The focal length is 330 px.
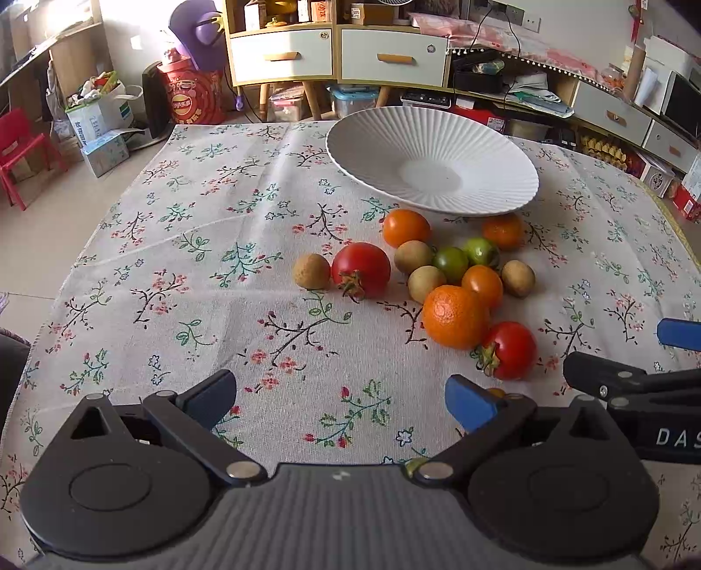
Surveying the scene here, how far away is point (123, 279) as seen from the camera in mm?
240

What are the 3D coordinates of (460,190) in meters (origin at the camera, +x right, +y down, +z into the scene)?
(0.116, -0.105, 0.288)

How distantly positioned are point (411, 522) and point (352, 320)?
0.172m

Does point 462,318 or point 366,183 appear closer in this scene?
point 462,318

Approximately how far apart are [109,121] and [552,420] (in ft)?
5.431

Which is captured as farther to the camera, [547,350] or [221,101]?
[221,101]

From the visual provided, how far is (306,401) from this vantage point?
0.182m

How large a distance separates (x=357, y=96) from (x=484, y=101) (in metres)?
0.481

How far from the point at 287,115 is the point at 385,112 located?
979 millimetres

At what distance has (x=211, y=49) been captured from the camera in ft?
2.909

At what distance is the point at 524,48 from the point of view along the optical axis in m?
0.751

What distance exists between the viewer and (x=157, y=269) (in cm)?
24.6

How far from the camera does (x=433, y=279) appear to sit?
0.209 metres

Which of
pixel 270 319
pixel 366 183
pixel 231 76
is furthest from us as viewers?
pixel 231 76

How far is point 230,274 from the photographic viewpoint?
9.53 inches

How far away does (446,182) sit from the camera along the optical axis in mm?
301

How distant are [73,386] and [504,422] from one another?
0.269 m

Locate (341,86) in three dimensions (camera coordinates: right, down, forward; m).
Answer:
(0.005, -0.807, 1.047)

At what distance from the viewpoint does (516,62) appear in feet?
2.712

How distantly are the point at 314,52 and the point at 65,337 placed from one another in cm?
111.1

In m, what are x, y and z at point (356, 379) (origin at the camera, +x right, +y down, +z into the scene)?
(0.010, 0.047, 0.191)

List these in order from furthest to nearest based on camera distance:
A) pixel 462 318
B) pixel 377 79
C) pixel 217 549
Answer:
pixel 377 79 → pixel 462 318 → pixel 217 549

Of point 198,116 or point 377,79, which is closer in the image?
point 377,79
